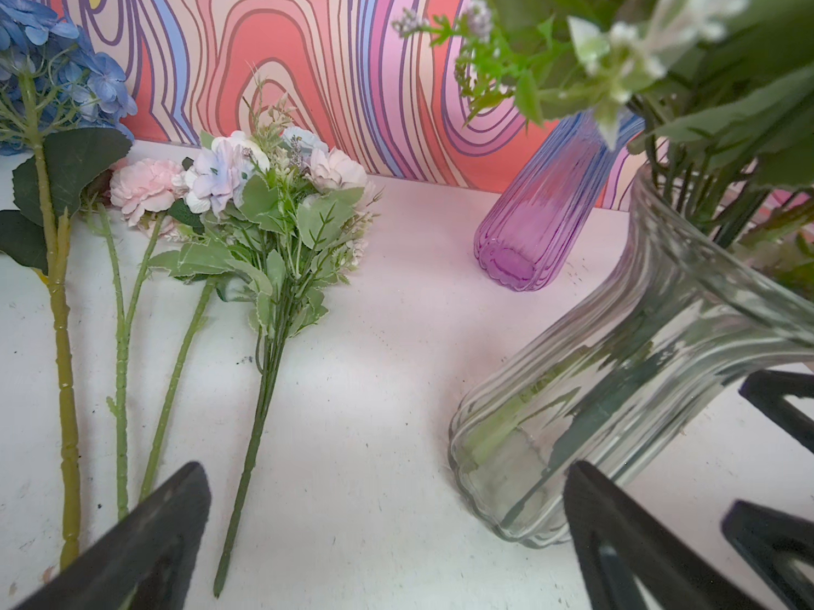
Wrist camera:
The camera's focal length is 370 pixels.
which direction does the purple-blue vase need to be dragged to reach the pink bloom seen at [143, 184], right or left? left
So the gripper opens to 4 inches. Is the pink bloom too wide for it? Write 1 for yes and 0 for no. 0
